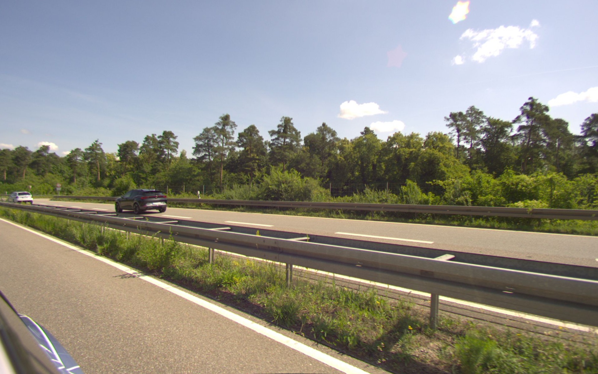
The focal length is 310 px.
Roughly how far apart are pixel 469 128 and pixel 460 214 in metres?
65.8

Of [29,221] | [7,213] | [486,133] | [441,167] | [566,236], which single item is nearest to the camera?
[566,236]

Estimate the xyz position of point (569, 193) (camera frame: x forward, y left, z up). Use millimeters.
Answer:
(10485, -9278, -236)

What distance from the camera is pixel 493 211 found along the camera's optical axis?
10.7m

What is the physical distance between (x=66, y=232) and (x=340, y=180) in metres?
54.8

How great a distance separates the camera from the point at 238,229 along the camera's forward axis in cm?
1118

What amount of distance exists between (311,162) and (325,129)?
26.3 feet

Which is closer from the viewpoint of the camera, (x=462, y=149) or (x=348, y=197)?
(x=348, y=197)

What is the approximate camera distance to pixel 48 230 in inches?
439

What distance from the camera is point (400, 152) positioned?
56.1 meters

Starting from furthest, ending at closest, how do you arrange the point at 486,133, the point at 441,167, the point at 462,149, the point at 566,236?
the point at 486,133 → the point at 462,149 → the point at 441,167 → the point at 566,236

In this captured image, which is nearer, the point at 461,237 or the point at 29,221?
the point at 461,237

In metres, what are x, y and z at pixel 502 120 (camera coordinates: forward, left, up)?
(71.55, -47.89, 14.73)

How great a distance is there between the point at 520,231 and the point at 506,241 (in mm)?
2130

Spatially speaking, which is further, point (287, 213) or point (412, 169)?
point (412, 169)

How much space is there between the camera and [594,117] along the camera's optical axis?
58.2 metres

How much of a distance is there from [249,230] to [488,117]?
3154 inches

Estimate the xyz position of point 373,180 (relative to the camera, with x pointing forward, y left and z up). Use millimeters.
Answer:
(59091, -15092, 918)

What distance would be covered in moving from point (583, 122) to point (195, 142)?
81.4 metres

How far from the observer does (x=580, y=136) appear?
5848cm

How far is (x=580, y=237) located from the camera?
323 inches

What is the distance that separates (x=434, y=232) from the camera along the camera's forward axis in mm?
9295

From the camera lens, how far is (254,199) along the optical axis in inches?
792
